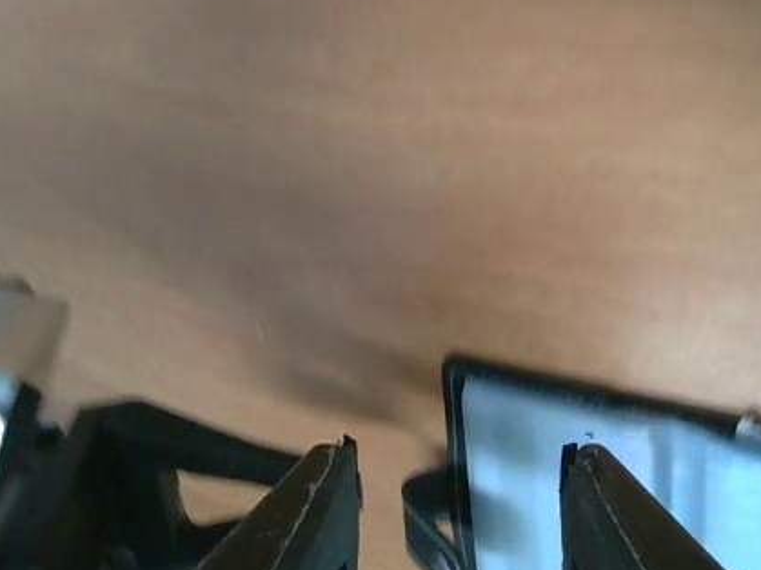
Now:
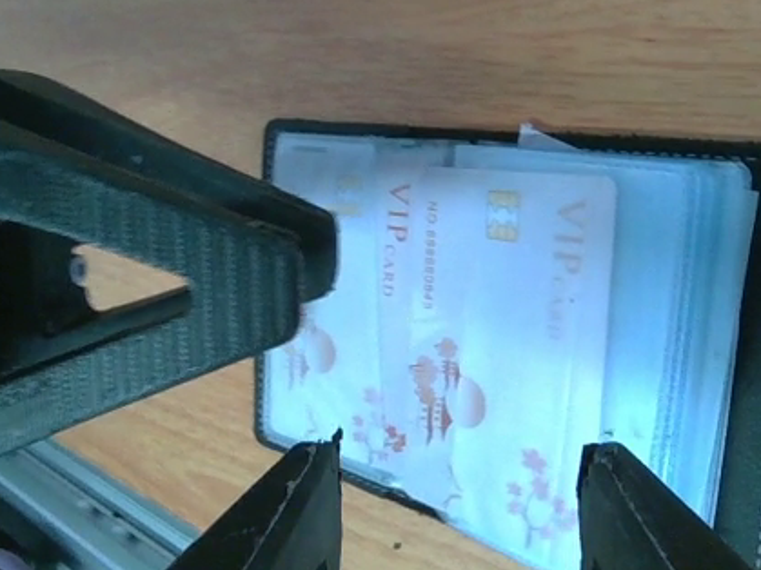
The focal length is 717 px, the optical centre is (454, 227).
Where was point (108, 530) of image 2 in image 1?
out of view
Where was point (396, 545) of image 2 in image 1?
out of view
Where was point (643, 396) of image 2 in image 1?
out of view
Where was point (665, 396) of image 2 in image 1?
out of view
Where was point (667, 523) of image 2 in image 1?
on the gripper
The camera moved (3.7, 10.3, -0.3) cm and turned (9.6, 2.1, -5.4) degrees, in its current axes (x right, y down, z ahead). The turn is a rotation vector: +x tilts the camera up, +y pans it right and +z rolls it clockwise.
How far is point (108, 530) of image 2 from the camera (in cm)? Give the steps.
Match in image 1: out of view, so can't triangulate
Depth by eye ≈ 30.7 cm
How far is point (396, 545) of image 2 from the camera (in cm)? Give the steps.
Match in image 1: out of view, so can't triangulate
Depth by eye ≈ 20.4 cm
